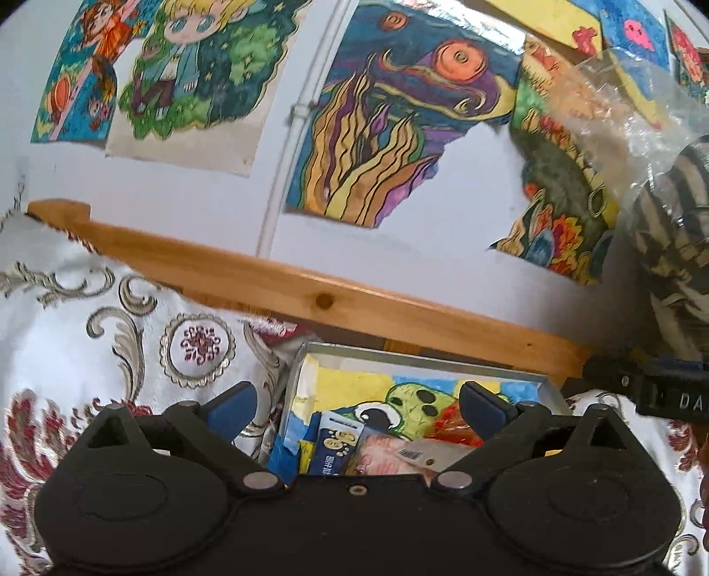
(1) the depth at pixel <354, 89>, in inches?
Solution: The camera is 14 in from pixel <354, 89>.
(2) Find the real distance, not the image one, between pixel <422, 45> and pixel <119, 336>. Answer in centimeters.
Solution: About 49 cm.
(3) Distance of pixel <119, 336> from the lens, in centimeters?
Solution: That's 21 cm.
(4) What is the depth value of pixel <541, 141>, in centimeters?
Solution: Maybe 39 cm.
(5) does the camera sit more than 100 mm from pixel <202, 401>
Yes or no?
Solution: yes
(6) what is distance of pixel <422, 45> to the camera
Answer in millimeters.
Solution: Around 348 mm.
